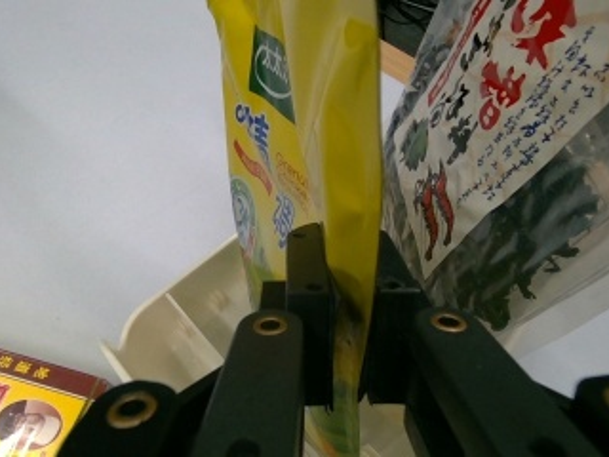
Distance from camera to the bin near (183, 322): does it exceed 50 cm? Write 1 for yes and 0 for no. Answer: 0
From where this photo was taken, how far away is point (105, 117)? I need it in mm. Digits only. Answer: 359
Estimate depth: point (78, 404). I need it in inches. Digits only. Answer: 8.4
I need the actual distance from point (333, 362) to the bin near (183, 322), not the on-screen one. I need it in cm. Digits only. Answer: 16.0
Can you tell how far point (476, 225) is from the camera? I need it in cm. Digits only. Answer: 16.0
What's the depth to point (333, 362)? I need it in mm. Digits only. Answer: 88
